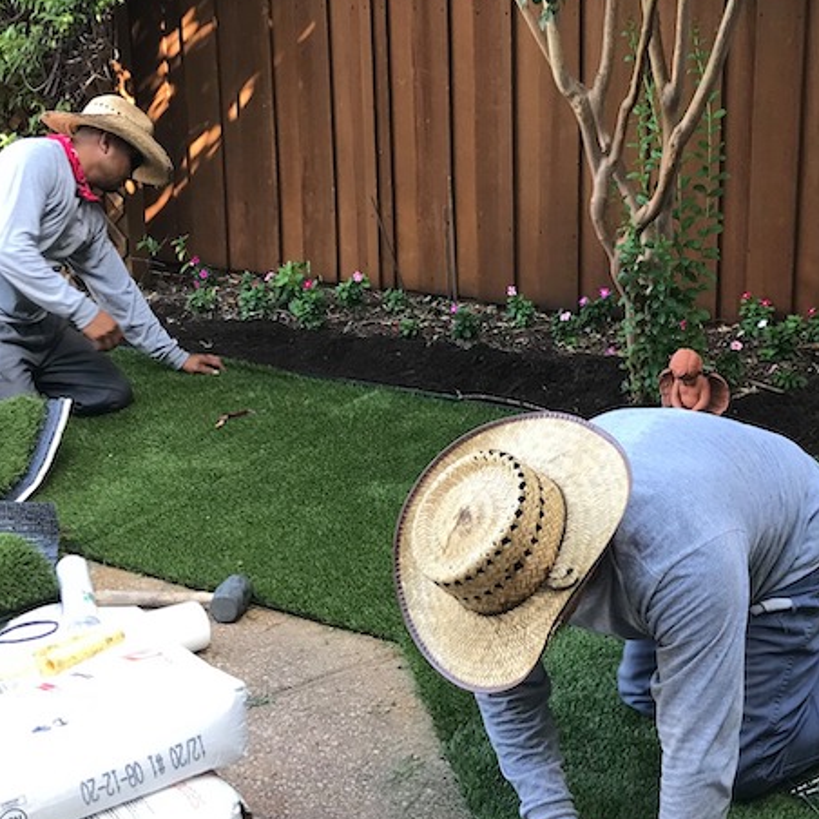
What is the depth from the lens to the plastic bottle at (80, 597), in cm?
312.7
